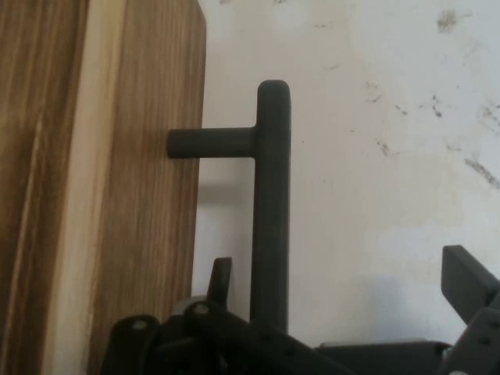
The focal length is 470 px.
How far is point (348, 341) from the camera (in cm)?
23.7
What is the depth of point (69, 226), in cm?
14.2
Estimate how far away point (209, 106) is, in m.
0.281
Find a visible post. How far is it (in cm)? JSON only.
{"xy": [211, 144], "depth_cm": 20.9}
